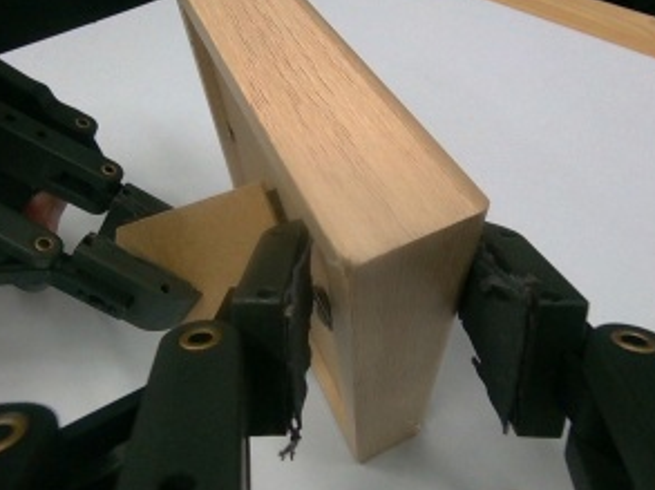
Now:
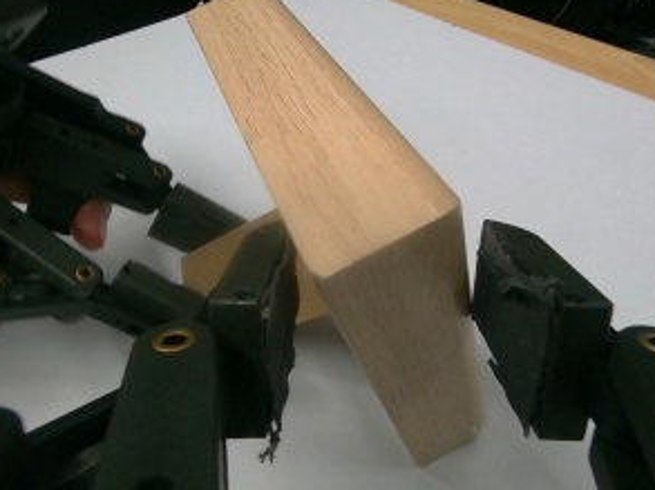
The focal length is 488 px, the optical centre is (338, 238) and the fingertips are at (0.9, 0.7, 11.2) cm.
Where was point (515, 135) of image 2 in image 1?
[521, 102]
